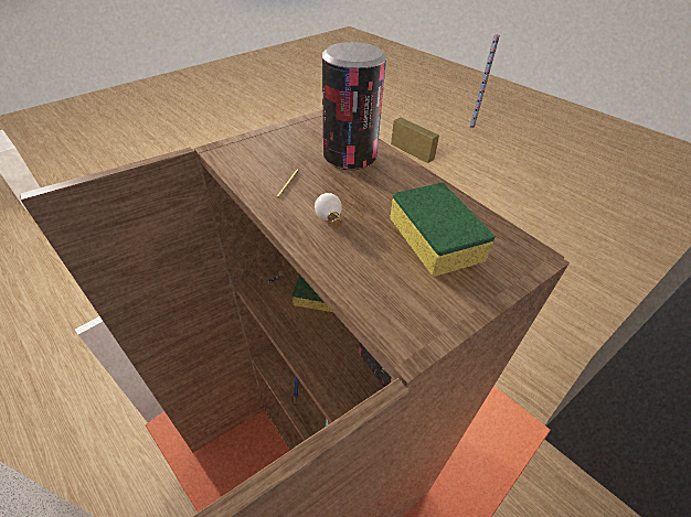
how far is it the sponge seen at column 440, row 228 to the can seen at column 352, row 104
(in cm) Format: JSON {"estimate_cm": 16.5}
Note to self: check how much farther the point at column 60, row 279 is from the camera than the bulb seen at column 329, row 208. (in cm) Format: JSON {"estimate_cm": 195.4}
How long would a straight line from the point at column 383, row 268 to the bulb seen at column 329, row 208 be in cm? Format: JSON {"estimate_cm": 8.0}
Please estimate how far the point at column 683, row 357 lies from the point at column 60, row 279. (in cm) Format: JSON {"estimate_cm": 291.0}
